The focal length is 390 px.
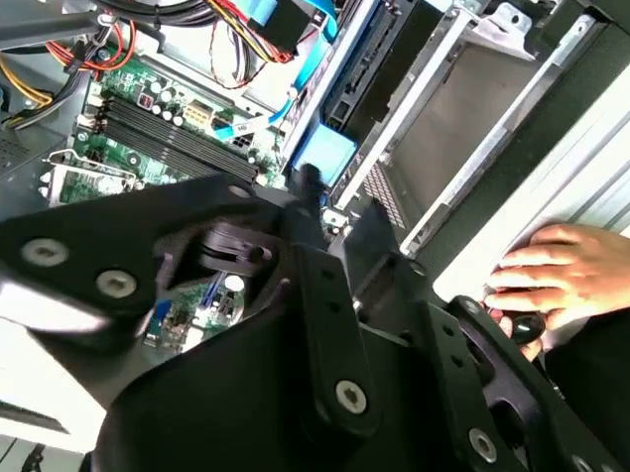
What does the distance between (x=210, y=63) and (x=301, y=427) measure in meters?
0.306

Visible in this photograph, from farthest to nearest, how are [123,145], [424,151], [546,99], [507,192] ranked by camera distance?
[123,145] > [424,151] > [507,192] > [546,99]

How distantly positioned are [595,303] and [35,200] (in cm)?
52.5

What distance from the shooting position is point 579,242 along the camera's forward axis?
385 mm

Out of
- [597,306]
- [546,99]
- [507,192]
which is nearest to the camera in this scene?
[546,99]

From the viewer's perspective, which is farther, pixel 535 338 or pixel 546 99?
pixel 535 338

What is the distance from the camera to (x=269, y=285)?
10.4cm

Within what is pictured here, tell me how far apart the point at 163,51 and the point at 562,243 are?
0.408m

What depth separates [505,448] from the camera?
71 millimetres

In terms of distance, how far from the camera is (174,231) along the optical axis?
8.7cm

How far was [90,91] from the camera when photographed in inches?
11.80

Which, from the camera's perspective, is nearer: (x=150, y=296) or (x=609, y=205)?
(x=150, y=296)

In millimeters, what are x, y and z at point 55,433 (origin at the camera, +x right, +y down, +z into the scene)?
(-191, 146, 286)

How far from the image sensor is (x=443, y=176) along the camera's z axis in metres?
0.251

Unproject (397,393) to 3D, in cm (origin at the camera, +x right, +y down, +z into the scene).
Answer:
(1.7, 3.2, 8.0)

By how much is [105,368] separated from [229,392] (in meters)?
0.022

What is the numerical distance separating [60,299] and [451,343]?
0.080 metres

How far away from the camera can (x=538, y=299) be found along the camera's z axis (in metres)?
0.397

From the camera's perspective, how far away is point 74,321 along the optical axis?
0.062 m

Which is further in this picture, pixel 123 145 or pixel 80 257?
pixel 123 145

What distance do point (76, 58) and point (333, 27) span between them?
0.173 metres

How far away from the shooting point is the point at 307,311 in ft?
0.257

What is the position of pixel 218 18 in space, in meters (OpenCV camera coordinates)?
(-0.064, -0.145, 0.258)
